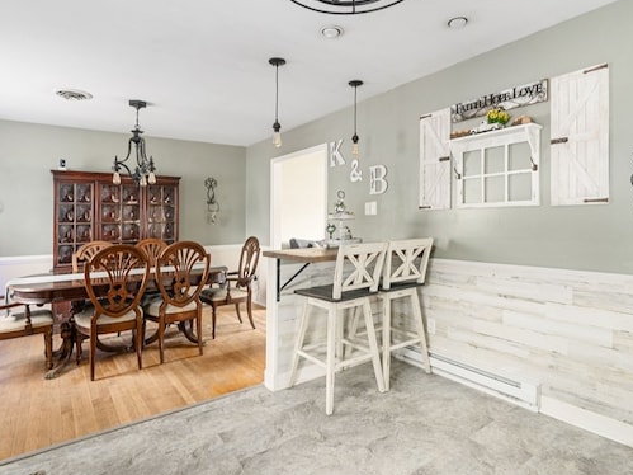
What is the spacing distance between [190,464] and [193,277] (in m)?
1.87

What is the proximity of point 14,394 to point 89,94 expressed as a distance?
258 centimetres

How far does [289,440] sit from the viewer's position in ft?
7.16

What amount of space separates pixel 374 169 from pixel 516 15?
5.58 ft

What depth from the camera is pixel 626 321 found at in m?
2.02

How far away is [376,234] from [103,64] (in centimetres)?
264

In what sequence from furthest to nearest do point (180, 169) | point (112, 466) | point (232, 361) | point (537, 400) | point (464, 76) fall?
point (180, 169) > point (232, 361) > point (464, 76) > point (537, 400) > point (112, 466)

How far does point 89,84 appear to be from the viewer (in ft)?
11.2

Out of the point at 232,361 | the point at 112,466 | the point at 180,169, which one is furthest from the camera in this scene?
the point at 180,169

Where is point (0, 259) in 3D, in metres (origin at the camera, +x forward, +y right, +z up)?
(4.58, -3.60, -0.25)

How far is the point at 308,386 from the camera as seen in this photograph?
2.86 m

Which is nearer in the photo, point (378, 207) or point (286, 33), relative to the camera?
point (286, 33)

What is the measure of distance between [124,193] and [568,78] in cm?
489

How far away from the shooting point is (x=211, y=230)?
19.5ft

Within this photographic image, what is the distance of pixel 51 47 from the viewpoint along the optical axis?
2.71 meters

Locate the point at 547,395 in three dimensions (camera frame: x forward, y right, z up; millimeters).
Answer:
(2352, 1447, -987)

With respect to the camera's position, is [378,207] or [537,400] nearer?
[537,400]

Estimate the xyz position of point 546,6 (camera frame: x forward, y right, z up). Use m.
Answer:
(2.11, 1.31, 1.31)

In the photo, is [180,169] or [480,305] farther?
[180,169]

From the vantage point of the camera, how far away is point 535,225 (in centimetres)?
241

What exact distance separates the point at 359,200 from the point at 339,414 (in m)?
2.08

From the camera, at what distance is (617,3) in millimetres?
2020

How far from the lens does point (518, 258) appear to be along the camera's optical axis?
2509mm
